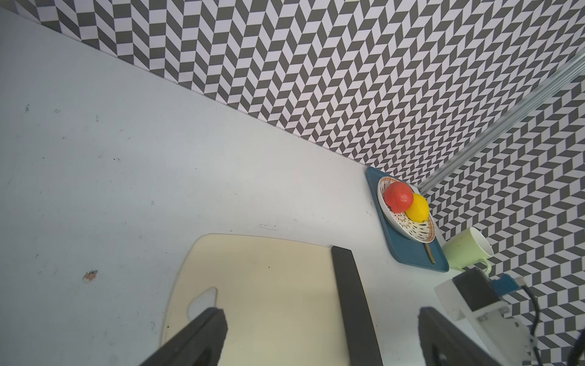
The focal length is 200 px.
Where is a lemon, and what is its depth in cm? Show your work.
Location: (417, 212)
Opposite edges: (413, 221), (424, 198)
Apparent size = √((424 - 413)² + (221 - 198)²) = 25 px
True size ≈ 6.7 cm
Distance from the camera = focal length · true size / apparent size = 200 · 6.7 / 25 = 53.6 cm
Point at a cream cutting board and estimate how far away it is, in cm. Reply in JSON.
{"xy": [273, 277], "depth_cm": 30.7}
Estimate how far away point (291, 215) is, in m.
0.40
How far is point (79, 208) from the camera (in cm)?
23.4
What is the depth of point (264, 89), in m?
0.49
